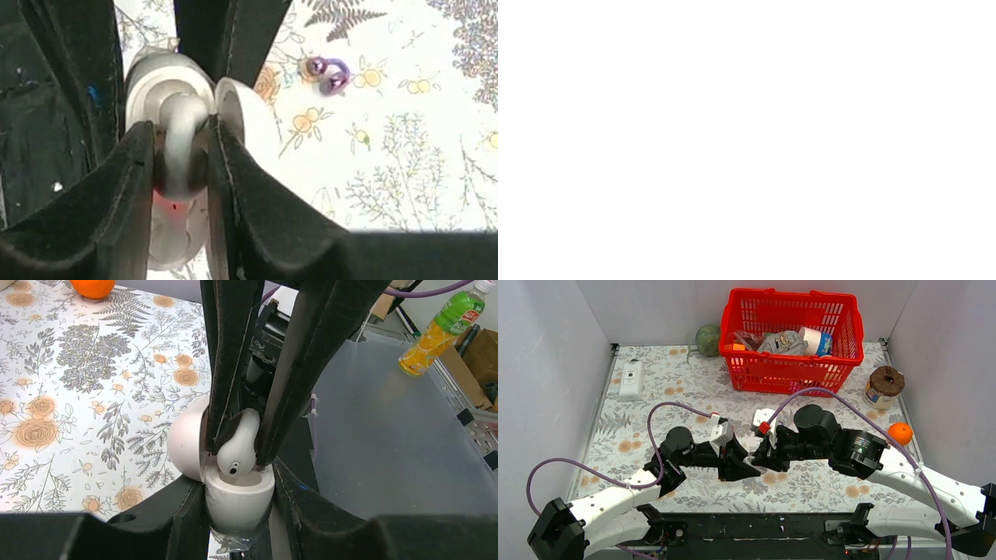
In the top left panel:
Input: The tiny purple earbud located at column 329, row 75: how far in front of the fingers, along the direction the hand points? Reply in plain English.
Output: Roughly 171 mm ahead of the tips.
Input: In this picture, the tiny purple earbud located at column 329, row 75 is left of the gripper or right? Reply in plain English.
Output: Pretty sure it's right.
